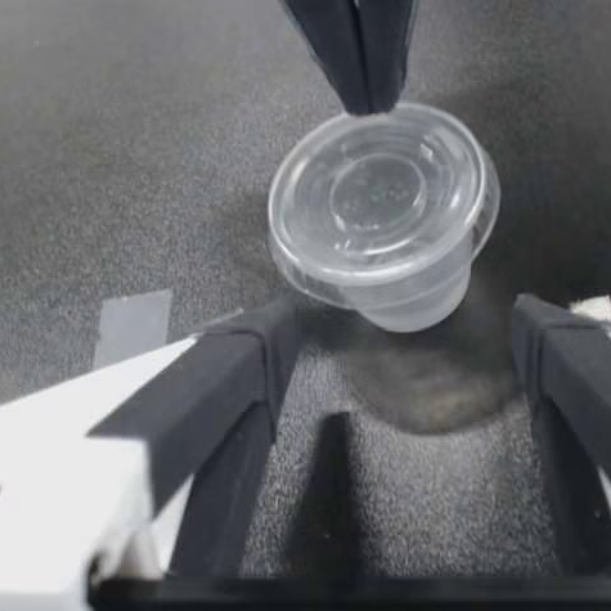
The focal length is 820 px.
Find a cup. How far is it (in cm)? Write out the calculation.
Pixel: (382, 212)
Edge pixels: (338, 307), (424, 106)
Size in the image = √((424 - 338)² + (307 - 106)²) = 219 px
True size ≈ 3.9 cm
Distance = focal length · true size / size in the image = 820 · 3.9 / 219 = 14.6 cm
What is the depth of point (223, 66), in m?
0.23
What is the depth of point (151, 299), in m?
0.19
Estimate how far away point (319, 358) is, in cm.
17.4
